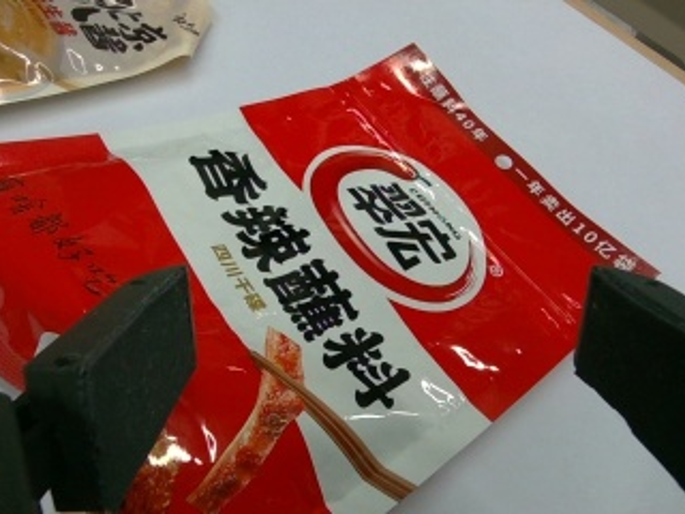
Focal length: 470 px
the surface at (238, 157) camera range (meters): 0.178
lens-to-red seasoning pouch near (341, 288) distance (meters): 0.159
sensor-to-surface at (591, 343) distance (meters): 0.089
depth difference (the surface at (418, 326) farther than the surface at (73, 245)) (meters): 0.038
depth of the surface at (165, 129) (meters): 0.180
